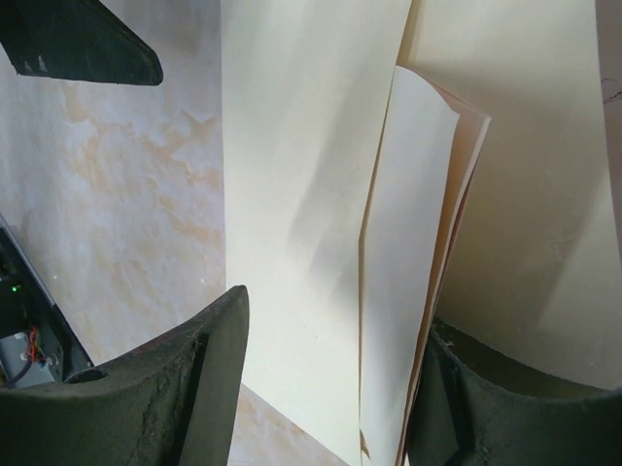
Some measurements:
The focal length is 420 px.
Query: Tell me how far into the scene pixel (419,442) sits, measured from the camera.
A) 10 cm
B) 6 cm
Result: A) 10 cm
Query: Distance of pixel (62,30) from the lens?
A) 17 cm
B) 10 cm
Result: A) 17 cm
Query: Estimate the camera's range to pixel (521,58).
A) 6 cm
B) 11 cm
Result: B) 11 cm
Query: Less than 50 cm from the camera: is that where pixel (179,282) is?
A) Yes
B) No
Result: A) Yes
